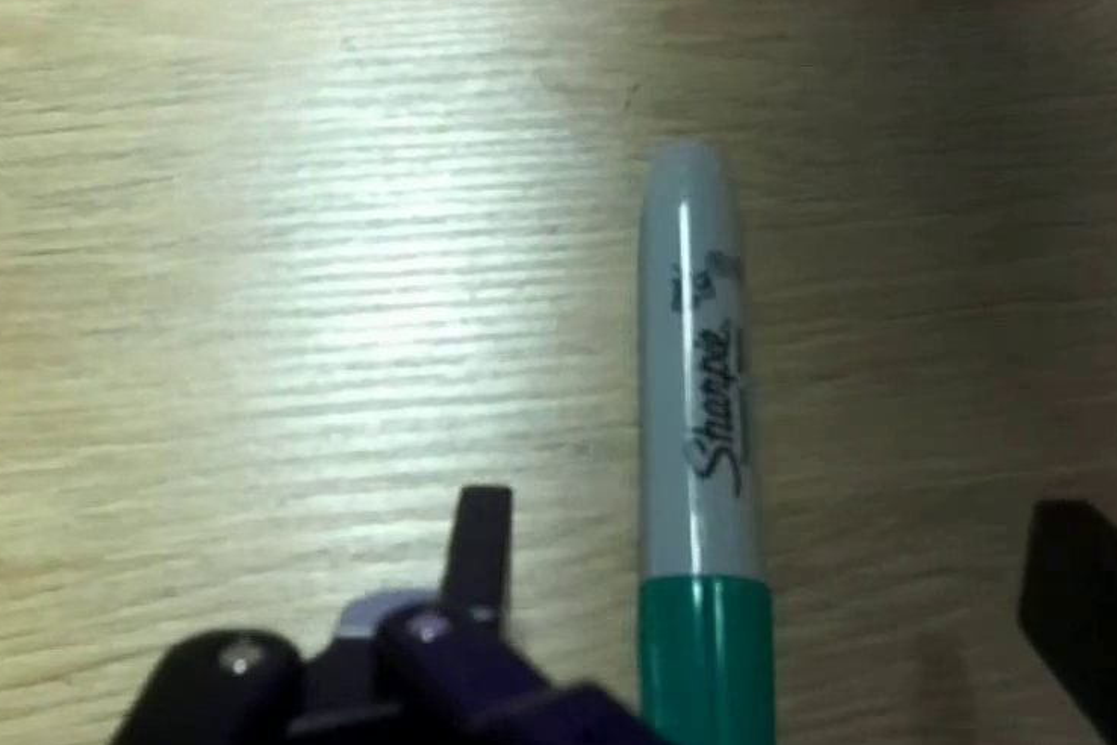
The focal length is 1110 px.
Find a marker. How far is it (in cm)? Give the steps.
Position in the image: (706, 594)
Endpoints: (642, 464), (753, 461)
Apparent span = sqrt((753 - 642)**2 + (464 - 461)**2) = 111 px
Physical span ~ 2.0 cm
Depth = focal length * physical span / apparent span = 1110 * 2.0 / 111 = 20.0 cm
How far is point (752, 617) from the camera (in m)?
0.190
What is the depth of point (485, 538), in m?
0.141
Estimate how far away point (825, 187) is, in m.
0.231
